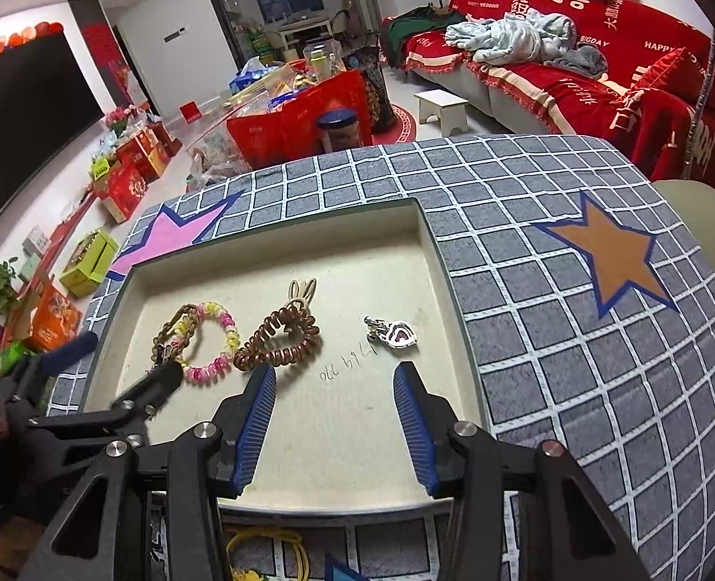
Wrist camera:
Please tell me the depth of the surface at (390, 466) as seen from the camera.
15.1 cm
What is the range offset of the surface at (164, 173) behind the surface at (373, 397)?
185.5 cm
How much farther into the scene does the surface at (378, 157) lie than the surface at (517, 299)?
14.8 cm
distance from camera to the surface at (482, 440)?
6.8 cm
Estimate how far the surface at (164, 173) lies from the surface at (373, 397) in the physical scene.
262.7 cm
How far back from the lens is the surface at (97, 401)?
18.3 cm
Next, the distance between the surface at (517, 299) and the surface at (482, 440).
16.3 cm
